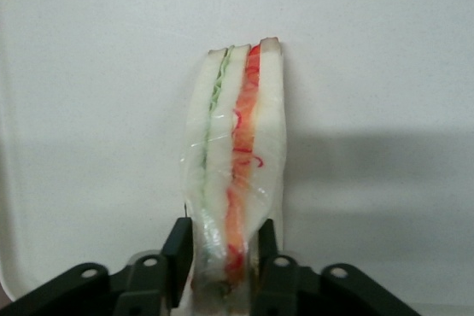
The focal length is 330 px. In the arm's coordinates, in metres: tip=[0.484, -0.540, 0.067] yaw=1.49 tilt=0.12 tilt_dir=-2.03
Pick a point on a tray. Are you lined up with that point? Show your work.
Tray: at (395, 15)
Where the gripper would land: (226, 235)
Offset right in the picture ≈ 0.094 m
Offset up in the picture ≈ 0.114 m
Picture right, in the arm's axes = (cos(yaw), sin(yaw)) = (cos(1.49), sin(1.49)) = (0.081, 0.997)
Picture up, in the arm's axes = (-sin(yaw), cos(yaw)) = (-0.997, 0.081)
Move = offset right * picture right + offset up * picture up = 0.094 * (0.081, 0.997) + 0.114 * (-0.997, 0.081) = (-0.106, 0.103) m
Goal = tip + move = (0.484, -0.540) + (-0.106, 0.103) = (0.378, -0.437) m
Length of the move = sqrt((-0.106)^2 + 0.103^2) = 0.148 m
Lined up (within 0.02 m)? 0.148 >= 0.02, so no
